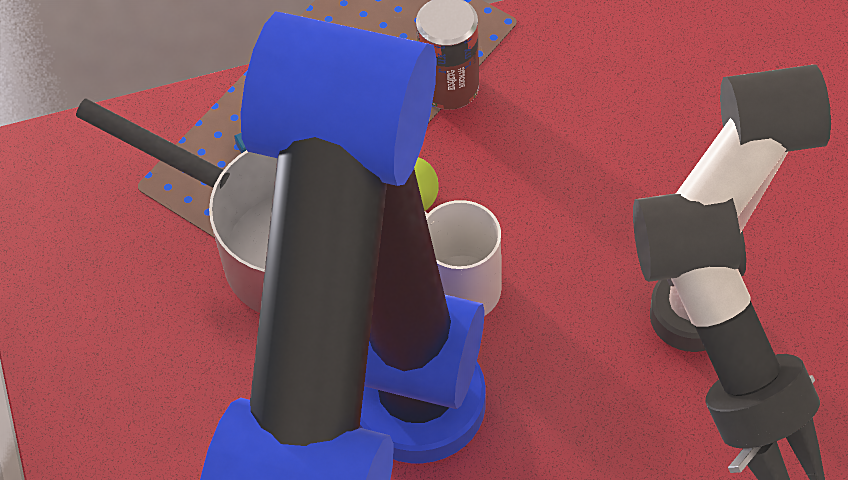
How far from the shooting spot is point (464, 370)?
1.887 metres

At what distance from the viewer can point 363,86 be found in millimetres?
1360

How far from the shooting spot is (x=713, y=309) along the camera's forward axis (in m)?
1.557

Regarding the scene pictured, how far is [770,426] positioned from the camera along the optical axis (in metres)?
1.569

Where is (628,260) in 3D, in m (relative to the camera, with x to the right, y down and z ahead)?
(0.215, 0.022, 2.099)

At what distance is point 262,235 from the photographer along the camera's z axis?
2.125m

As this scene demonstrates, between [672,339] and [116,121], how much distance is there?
0.615 meters

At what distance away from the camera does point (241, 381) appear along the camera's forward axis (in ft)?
6.681

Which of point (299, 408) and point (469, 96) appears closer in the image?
point (299, 408)

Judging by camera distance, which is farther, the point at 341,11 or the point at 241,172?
the point at 341,11

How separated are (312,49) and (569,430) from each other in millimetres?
731

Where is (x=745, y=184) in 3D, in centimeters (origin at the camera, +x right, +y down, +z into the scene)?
(24.8, -4.3, 154.5)

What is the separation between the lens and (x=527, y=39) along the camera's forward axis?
7.431 feet

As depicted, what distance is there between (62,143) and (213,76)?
185 millimetres

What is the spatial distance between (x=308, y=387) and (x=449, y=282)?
2.110 feet

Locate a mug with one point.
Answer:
(466,245)

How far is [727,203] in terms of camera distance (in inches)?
60.65

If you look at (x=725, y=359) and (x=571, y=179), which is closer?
(x=725, y=359)
